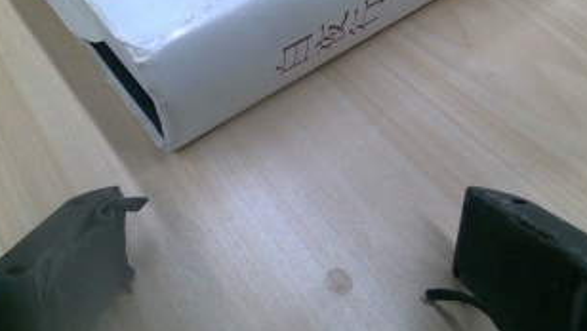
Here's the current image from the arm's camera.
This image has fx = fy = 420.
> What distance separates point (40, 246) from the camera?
6.1 cm
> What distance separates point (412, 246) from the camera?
10.7 cm
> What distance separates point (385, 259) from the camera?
10.5 cm
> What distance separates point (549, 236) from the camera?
7.1 cm
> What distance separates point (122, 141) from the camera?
11.9 cm
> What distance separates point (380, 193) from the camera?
11.5 cm
